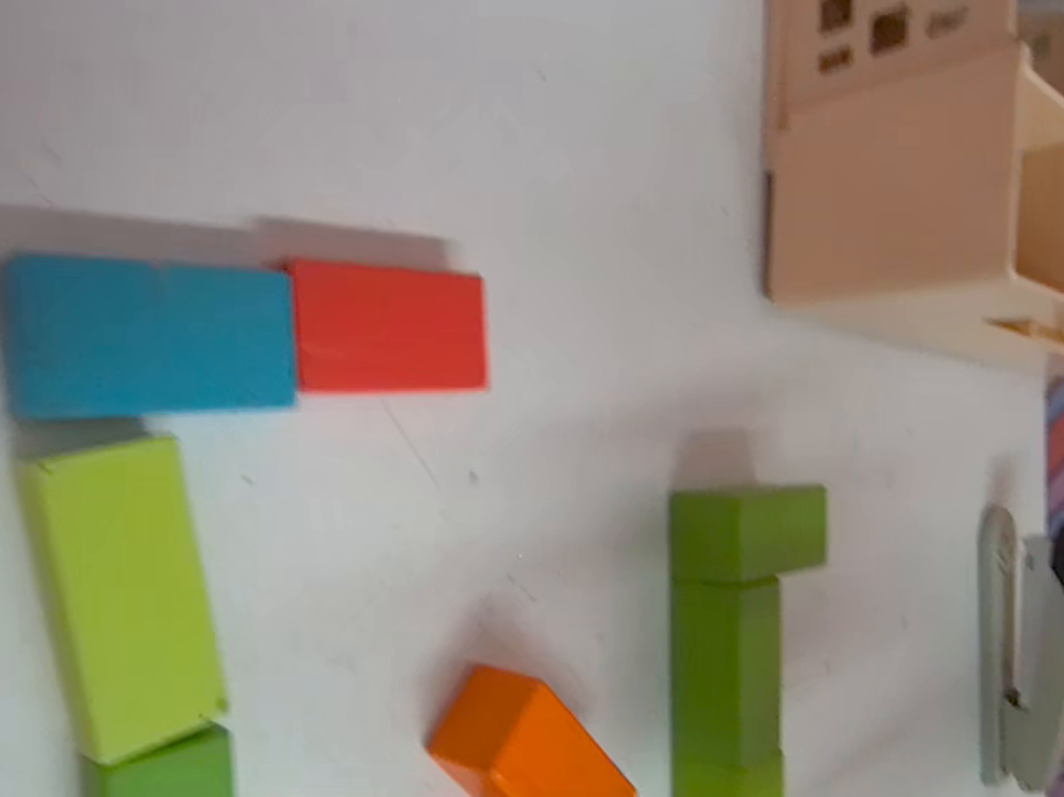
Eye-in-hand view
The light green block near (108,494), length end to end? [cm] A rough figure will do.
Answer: 6
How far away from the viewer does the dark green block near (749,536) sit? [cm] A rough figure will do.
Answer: 32
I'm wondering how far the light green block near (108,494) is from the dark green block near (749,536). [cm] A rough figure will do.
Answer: 21
